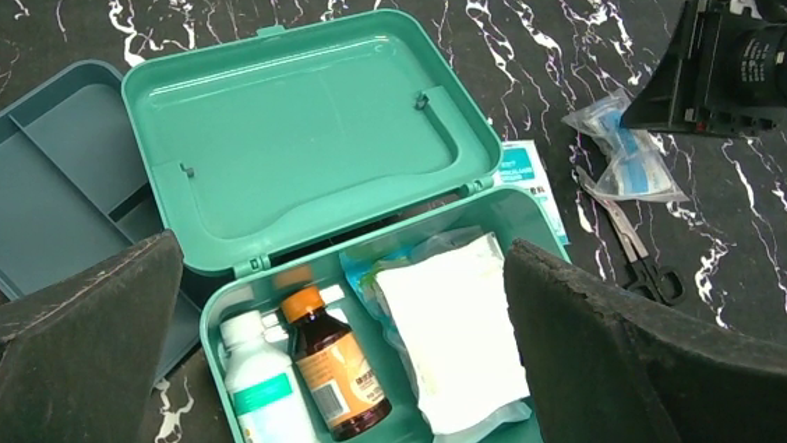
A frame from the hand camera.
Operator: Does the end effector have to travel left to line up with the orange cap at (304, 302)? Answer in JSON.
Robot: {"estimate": true}
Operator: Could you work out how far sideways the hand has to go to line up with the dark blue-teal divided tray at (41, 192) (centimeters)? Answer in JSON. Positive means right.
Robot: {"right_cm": -21.9}
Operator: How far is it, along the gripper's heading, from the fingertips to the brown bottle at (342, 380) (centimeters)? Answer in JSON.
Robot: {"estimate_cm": 4.6}
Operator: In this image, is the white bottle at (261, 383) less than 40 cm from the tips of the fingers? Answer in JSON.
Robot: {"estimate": true}
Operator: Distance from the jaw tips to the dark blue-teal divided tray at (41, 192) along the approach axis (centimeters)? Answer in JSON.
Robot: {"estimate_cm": 16.3}
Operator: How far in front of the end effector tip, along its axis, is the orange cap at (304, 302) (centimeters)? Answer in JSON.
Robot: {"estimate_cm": 9.5}
